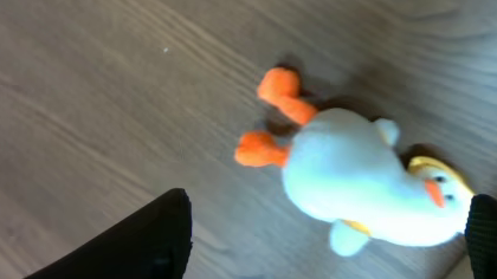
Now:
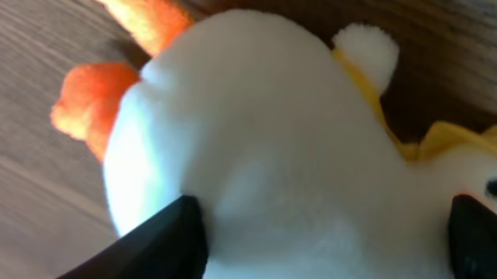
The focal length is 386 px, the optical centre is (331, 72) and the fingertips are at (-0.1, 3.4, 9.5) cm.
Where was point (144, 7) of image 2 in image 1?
[296, 106]
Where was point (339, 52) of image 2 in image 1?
[375, 126]
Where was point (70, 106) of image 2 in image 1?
[249, 147]
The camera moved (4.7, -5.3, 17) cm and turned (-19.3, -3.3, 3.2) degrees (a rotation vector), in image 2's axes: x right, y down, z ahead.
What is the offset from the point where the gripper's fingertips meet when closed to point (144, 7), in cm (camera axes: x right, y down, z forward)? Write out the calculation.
Match in image 1: (296, 106)
Lens distortion: small
Without the rotation = (296, 106) rotated by (19.3, 3.3, -3.2) degrees = (316, -25)
Parallax in x = 316 − 144 = 172 px
Pixels from centre = 316 − 331 = -15 px
Depth = (focal length × move right − pixels from centre × move ahead) ÷ parallax = (386 × 4.7 − (-15) × 17) ÷ 172 = (1814.2 − (-255)) ÷ 172 = 2069.2 ÷ 172 = 12.0 cm
Right of the camera = (x − centre x) × depth ÷ focal length = (144 − 331) × 12.0 ÷ 386 = -5.8 cm
Down from the camera = (y − centre y) × depth ÷ focal length = (7 − 72) × 12.0 ÷ 386 = -2.0 cm
Offset = (right, down, depth) − fingertips = (-5.8, -2.0, 12.0) − (-0.1, 3.4, 9.5) = (-5.7, -5.4, 2.5) cm
Would the fingertips close on that exact spot? no
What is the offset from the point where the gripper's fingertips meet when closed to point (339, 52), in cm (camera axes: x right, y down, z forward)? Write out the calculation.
Match in image 1: (375, 126)
Lens distortion: small
Without the rotation = (375, 126) rotated by (19.3, 3.3, -3.2) degrees = (398, -9)
Parallax in y = -9 − 52 = -61 px
Pixels from centre = -9 − 72 = -81 px
Depth = (focal length × move down − pixels from centre × move ahead) ÷ parallax = (386 × (-5.3) − (-81) × 17) ÷ (-61) = (-2045.8 − (-1377)) ÷ (-61) = -668.8 ÷ (-61) = 11.0 cm
Right of the camera = (x − centre x) × depth ÷ focal length = (339 − 331) × 11.0 ÷ 386 = 0.2 cm
Down from the camera = (y − centre y) × depth ÷ focal length = (52 − 72) × 11.0 ÷ 386 = -0.6 cm
Offset = (right, down, depth) − fingertips = (0.2, -0.6, 11.0) − (-0.1, 3.4, 9.5) = (0.3, -4.0, 1.5) cm
Would the fingertips close on that exact spot? no
